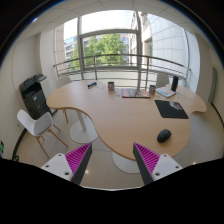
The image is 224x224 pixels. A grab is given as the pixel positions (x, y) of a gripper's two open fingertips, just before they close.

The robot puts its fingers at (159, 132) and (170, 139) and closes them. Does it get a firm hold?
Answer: Yes

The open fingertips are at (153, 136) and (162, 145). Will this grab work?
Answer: No

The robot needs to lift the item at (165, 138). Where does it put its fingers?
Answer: [[158, 132], [168, 141]]

